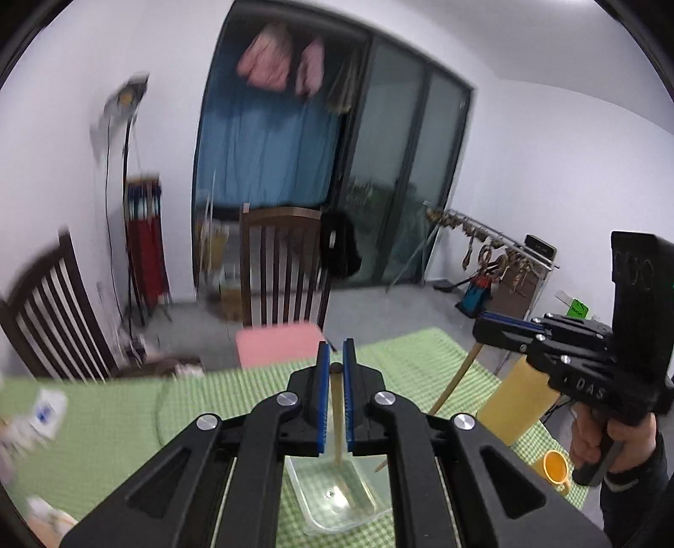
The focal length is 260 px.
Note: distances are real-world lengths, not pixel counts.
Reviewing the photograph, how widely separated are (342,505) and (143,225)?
1412 mm

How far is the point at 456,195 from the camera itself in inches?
92.03

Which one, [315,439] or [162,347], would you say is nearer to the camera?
[315,439]

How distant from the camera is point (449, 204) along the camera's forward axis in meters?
2.381

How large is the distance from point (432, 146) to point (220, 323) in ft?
7.594

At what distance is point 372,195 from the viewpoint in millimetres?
2100

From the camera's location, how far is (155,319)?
1.488 metres

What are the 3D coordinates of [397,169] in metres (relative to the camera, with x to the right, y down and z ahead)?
(0.540, -0.987, 2.028)

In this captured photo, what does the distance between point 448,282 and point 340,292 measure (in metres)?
1.407

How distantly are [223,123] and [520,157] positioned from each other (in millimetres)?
3047

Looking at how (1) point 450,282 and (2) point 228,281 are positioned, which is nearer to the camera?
(2) point 228,281

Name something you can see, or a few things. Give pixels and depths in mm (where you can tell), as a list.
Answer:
- lamp (124, 95)
- flask (515, 404): 381 mm
- table (105, 425)

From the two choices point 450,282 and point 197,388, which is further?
point 450,282

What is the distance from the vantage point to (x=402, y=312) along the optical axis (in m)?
2.275

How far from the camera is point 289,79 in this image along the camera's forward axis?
1.854m

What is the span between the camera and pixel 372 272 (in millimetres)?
2569

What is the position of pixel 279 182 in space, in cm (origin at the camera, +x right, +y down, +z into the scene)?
(-62.7, -115.3, 274.6)

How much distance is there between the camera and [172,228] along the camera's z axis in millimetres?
1353
